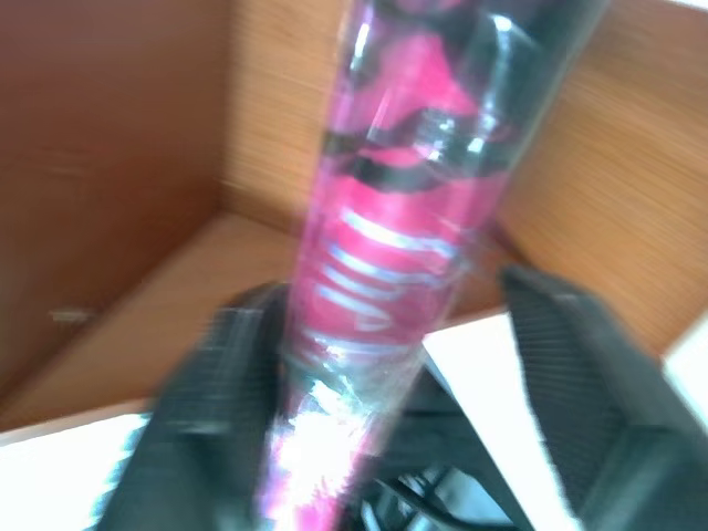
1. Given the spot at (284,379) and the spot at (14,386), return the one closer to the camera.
the spot at (284,379)
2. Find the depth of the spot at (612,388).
approximately 6.0 cm
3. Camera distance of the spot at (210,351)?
approximately 6.7 cm
